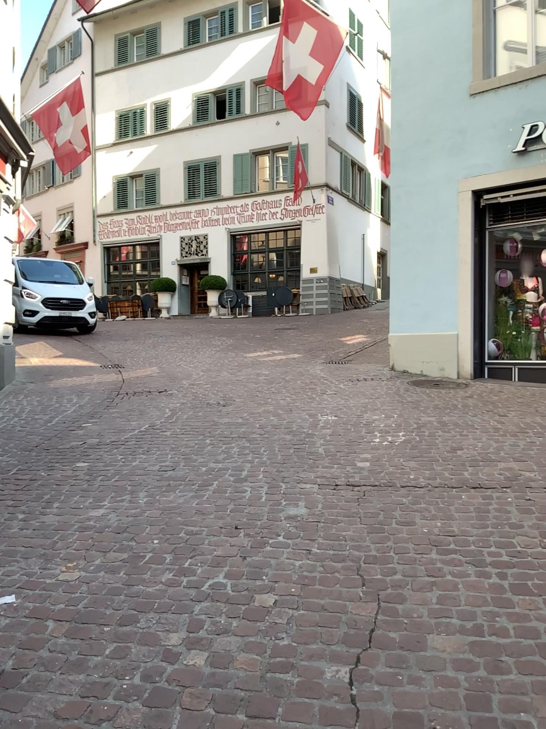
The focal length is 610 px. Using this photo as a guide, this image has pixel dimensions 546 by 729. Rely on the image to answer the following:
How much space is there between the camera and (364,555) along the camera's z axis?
9.40 feet

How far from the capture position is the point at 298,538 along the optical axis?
10.1 ft

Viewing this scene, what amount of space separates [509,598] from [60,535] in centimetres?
225

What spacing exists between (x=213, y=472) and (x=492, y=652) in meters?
2.42

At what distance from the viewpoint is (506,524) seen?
10.2 ft

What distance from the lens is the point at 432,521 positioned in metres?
3.19

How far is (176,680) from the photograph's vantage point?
2045mm

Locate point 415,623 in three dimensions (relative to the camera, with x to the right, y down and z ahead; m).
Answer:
(0.54, 0.99, 2.31)

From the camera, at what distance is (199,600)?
253 cm

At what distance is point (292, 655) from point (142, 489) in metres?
2.01

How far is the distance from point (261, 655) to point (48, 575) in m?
1.20

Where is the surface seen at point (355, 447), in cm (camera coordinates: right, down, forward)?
(62, 65, 465)

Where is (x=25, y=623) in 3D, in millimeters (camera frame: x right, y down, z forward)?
(-999, 1049, 2436)

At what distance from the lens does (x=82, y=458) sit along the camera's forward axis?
469cm

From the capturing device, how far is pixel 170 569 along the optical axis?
2812 mm

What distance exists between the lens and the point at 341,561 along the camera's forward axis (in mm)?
2822
